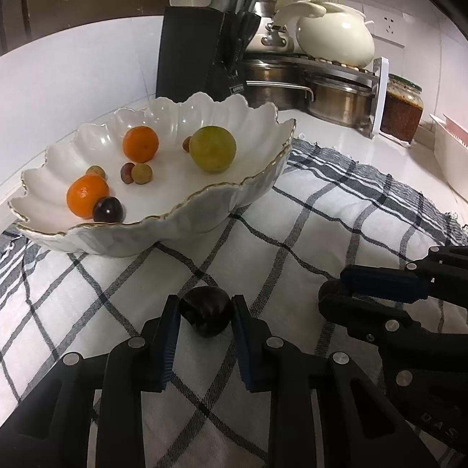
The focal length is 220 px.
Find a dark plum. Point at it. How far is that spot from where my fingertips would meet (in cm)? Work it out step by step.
Where the fingertips would meet: at (204, 302), depth ≈ 13.1 cm
Dark plum: at (206, 311), depth ≈ 10.9 cm
Forward = object depth - fingertip depth = 10.9 - 13.1 = -2.2 cm
Right of the fingertips ≈ 0.1 cm
Down from the fingertips ≈ -0.1 cm
Straight-line distance = √(forward² + right² + down²) = √((-2.2)² + 0.1² + (-0.1)²) = 2.2 cm
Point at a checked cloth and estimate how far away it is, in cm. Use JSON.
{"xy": [333, 223], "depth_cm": 17.2}
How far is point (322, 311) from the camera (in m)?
0.111
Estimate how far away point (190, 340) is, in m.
0.126
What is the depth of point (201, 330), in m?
0.111
